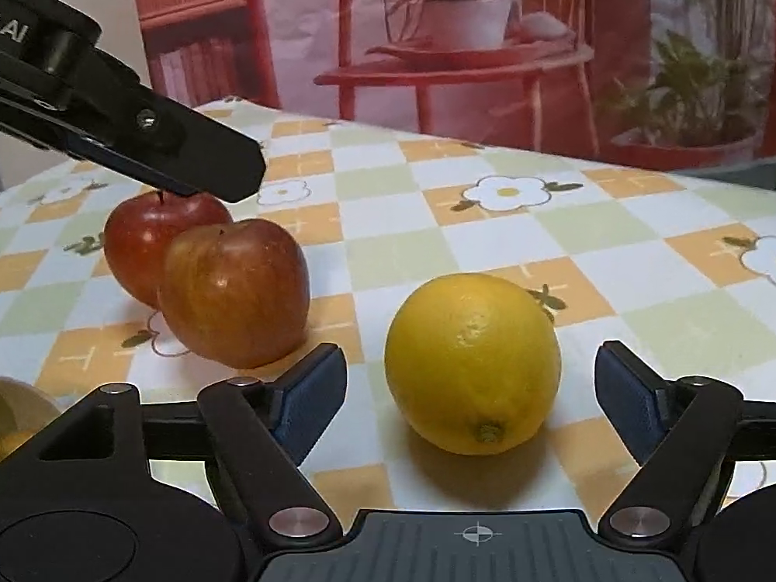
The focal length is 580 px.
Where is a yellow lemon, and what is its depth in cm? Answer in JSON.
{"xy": [475, 362], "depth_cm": 15.9}
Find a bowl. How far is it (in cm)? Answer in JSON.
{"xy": [13, 393], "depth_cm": 17.1}
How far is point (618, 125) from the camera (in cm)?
102.9
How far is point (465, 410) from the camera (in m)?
0.16
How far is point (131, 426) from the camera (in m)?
0.07
